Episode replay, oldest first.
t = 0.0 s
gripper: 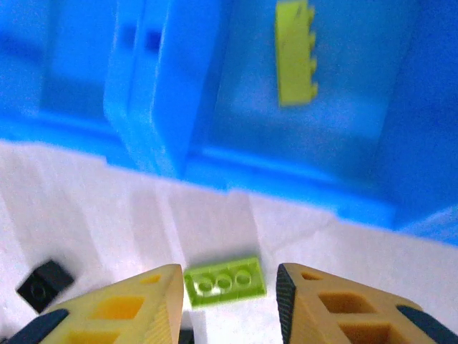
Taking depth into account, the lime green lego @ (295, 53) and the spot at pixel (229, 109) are 6.3 centimeters apart.
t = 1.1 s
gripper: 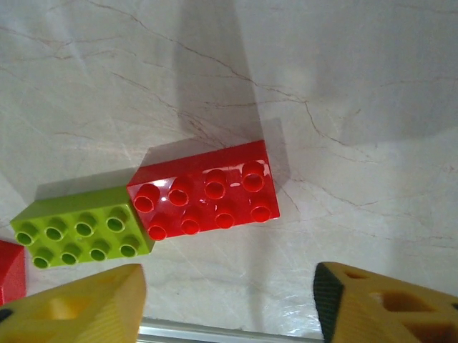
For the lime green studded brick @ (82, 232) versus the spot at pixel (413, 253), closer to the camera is the lime green studded brick @ (82, 232).
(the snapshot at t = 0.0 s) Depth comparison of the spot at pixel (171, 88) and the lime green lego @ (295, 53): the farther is the lime green lego @ (295, 53).
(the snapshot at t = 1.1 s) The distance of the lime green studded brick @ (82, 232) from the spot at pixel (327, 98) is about 12.7 centimeters.
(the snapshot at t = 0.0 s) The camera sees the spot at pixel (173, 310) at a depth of 8.2 centimeters.
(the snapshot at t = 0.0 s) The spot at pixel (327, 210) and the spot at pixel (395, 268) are 7.1 centimeters apart.
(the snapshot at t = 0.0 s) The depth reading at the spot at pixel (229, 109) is 21.9 centimeters.
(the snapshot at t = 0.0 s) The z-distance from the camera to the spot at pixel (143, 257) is 24.7 centimeters.
